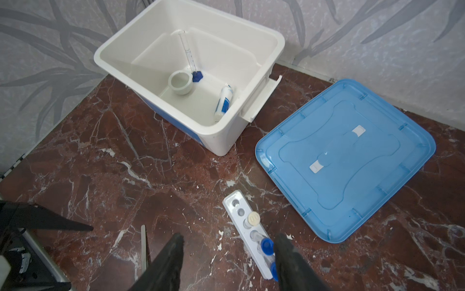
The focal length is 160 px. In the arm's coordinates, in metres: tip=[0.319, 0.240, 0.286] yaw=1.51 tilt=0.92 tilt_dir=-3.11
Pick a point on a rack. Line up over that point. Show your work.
Rack: pixel (235, 201)
Going straight down, the gripper lands at: (240, 233)
Gap right in the picture ≈ -0.008 m
Gap up in the picture ≈ 0.052 m
Picture right, in the arm's axes = (cos(yaw), sin(yaw)) = (cos(1.51), sin(1.51)) = (0.061, 0.998)
Picture up, in the arm's axes = (-sin(yaw), cos(yaw)) = (-0.998, 0.061)
Move = gap right · picture right + gap up · picture up = -0.008 · (0.061, 0.998) + 0.052 · (-0.998, 0.061) = (-0.052, -0.005) m
Target = tip + move = (0.319, 0.240) + (-0.052, -0.005) = (0.267, 0.235) m
Distance to move = √((-0.052)² + (-0.005)²) = 0.052 m
Lined up before moving (within 0.02 m)? 0.052 ≥ 0.02, so no
